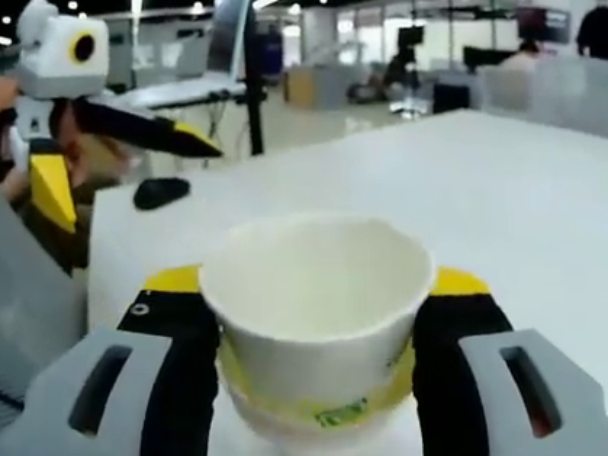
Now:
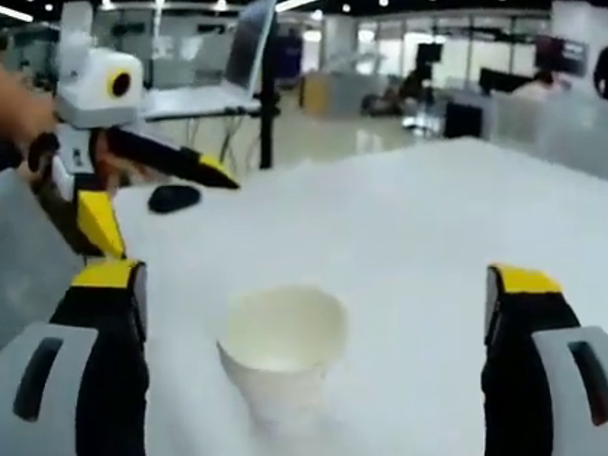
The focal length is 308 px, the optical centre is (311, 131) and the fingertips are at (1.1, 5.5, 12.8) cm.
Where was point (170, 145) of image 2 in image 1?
[142, 116]
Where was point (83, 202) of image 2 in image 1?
[35, 168]
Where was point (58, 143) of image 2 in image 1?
[16, 114]
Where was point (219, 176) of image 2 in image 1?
[198, 143]
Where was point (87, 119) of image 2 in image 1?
[50, 88]
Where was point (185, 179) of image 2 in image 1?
[161, 153]
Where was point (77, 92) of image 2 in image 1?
[38, 60]
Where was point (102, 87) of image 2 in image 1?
[64, 53]
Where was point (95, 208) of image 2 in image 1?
[47, 174]
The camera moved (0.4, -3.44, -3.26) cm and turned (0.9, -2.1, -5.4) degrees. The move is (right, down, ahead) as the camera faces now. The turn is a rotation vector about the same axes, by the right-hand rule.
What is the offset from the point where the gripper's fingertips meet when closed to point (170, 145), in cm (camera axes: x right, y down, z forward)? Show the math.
Match in image 1: (142, 116)
Lens distortion: too large to triangulate
Depth by eye ~ 27.2 cm
Right of the camera ~ -13.5 cm
Down from the camera ~ 1.3 cm
From the fingertips = (right, down, depth) - fingertips = (-13.5, 1.3, 27.2) - (1.1, 5.5, 12.8) = (-14.6, -4.2, 14.4) cm
Would closing now pinch that exact spot? no
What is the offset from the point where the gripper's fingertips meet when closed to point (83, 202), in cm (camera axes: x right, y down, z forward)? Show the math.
Match in image 1: (35, 168)
Lens distortion: too large to triangulate
Depth by eye ~ 14.8 cm
Right of the camera ~ -14.1 cm
Down from the camera ~ 4.4 cm
From the fingertips = (right, down, depth) - fingertips = (-14.1, 4.4, 14.8) - (1.1, 5.5, 12.8) = (-15.2, -1.1, 2.0) cm
Would closing now pinch that exact spot? no
